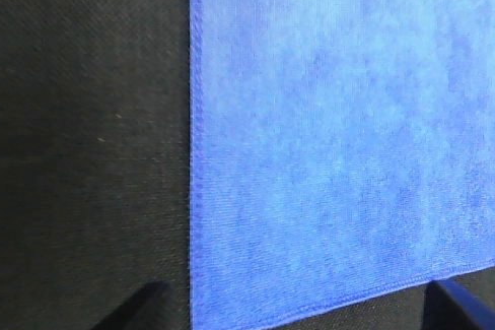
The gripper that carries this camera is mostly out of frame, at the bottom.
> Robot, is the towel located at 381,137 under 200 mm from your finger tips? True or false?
True
